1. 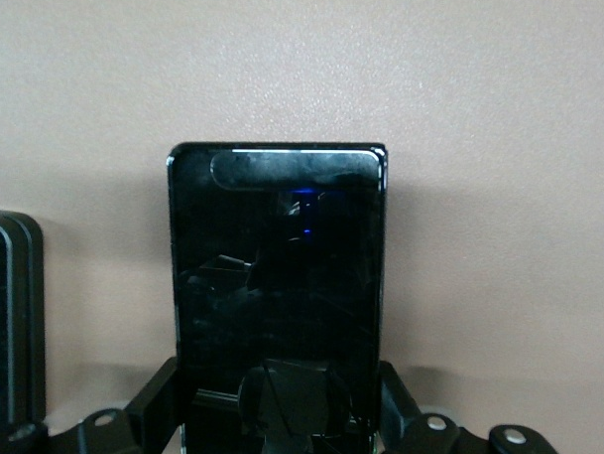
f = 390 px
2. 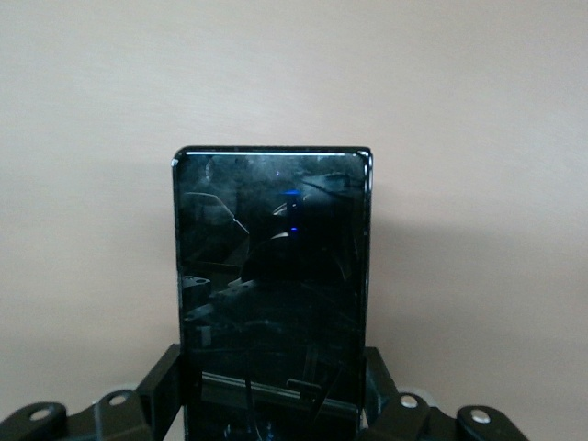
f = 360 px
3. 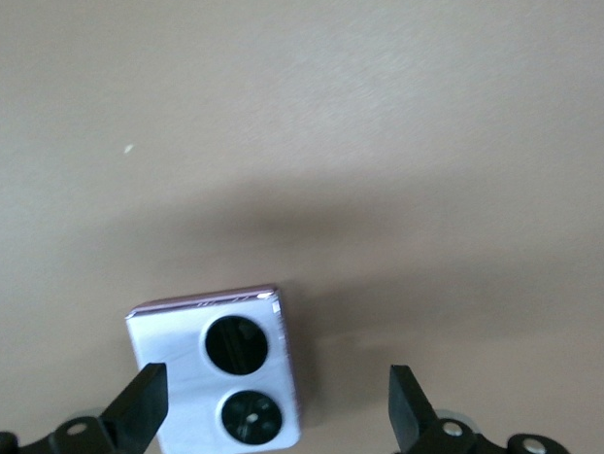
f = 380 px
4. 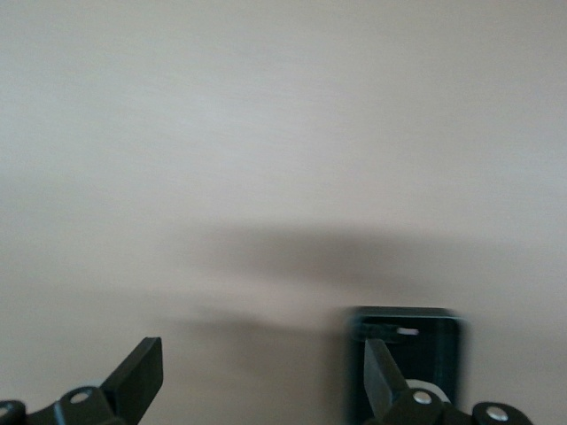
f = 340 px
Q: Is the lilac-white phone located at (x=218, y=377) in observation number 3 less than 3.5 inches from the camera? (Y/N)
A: N
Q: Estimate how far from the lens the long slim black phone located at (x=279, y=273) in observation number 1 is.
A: 4.8 inches
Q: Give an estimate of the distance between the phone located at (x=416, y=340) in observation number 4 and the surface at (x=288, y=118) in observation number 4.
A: 6.0 inches
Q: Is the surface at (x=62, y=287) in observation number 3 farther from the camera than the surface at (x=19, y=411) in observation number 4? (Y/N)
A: Y
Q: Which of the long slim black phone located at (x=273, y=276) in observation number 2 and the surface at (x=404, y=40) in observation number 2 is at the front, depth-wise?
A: The long slim black phone located at (x=273, y=276) in observation number 2
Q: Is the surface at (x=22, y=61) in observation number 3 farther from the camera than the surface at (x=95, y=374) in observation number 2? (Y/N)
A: N
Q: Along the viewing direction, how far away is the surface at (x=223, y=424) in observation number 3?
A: 7.5 inches
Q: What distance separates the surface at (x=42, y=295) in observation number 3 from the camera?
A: 7.7 inches
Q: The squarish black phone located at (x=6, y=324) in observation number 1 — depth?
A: 5.1 inches
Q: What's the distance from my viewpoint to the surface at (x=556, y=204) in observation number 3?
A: 7.1 inches
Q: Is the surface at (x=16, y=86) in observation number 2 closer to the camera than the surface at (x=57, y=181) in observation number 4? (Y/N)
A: Y
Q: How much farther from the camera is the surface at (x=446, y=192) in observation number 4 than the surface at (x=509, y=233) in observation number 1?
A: 3.0 inches
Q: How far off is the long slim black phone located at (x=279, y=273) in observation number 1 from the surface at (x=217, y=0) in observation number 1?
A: 3.5 inches
